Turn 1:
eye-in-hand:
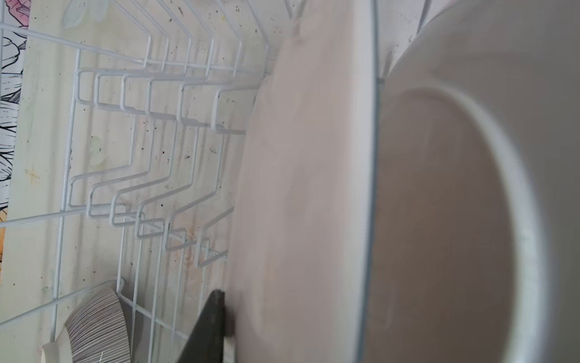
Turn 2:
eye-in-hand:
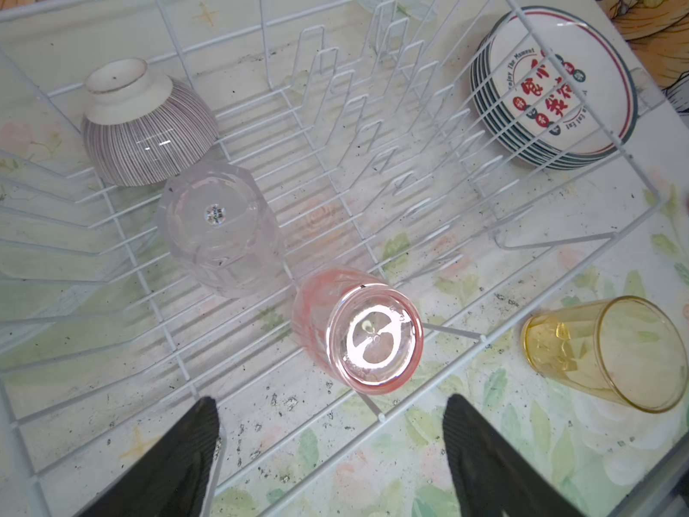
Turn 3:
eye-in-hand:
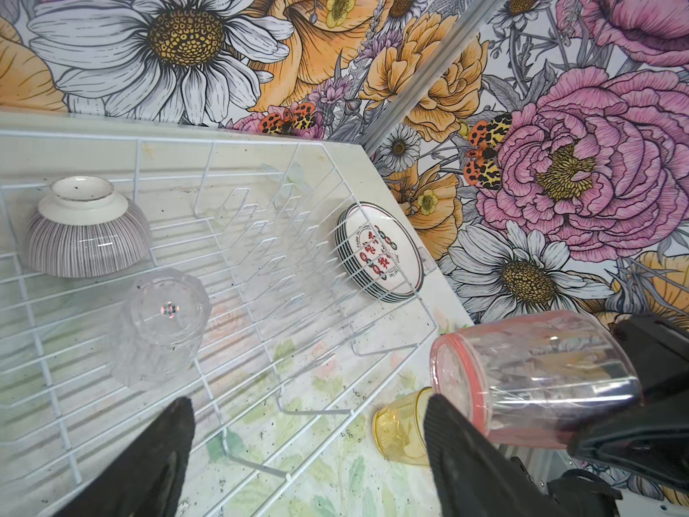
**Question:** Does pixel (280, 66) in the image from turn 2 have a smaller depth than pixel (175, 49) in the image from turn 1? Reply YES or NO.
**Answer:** NO

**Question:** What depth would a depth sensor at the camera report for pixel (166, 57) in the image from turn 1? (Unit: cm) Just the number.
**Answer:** 25.9

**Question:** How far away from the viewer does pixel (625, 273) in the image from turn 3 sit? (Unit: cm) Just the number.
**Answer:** 61.8

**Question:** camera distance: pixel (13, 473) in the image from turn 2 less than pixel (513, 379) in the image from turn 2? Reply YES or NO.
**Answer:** YES

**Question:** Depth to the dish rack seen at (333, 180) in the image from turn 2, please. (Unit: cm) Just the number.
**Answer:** 32.0

